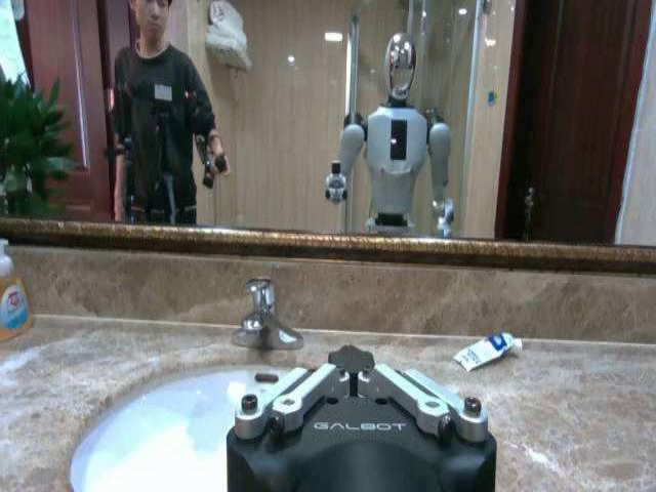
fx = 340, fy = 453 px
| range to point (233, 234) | 73.2 cm |
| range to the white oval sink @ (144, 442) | 52.8 cm |
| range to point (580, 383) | 62.8 cm |
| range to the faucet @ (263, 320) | 67.2 cm |
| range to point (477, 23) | 223.0 cm |
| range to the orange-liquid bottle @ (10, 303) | 68.2 cm |
